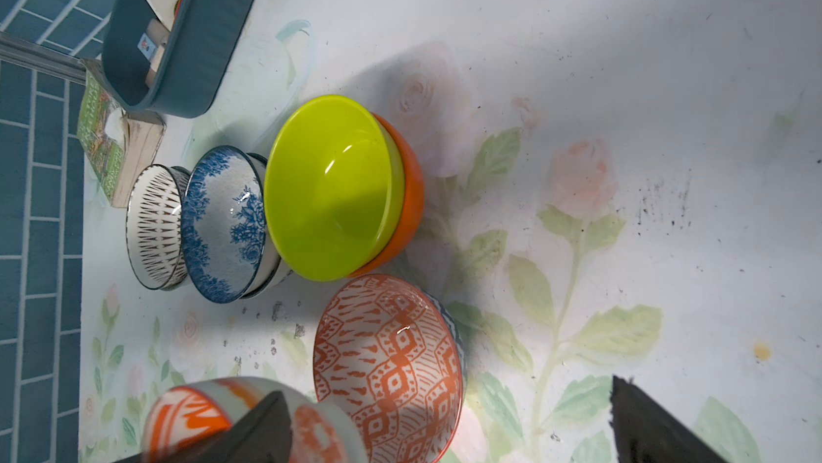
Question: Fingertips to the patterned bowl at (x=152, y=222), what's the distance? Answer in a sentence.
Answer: Distance from the claw tips to the patterned bowl at (x=152, y=222) is estimated at 16.5 inches.

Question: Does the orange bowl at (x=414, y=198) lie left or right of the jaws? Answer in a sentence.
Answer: To bring the tool in line with the orange bowl at (x=414, y=198), nudge it left.

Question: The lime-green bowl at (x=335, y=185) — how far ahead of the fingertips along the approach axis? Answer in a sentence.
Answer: Projected onto the approach axis, the distance from the fingertips to the lime-green bowl at (x=335, y=185) comes to 7.1 inches.

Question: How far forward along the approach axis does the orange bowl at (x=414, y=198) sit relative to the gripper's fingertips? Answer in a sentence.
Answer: The forward offset of the orange bowl at (x=414, y=198) from the gripper's fingertips along the approach axis is 5.5 inches.

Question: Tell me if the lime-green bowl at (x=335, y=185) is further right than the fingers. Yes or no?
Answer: no

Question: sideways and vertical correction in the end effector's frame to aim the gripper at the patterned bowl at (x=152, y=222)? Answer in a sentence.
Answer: The in-plane displacement from the gripper axis to the patterned bowl at (x=152, y=222) amounts to 12.7 inches left and 3.3 inches down.

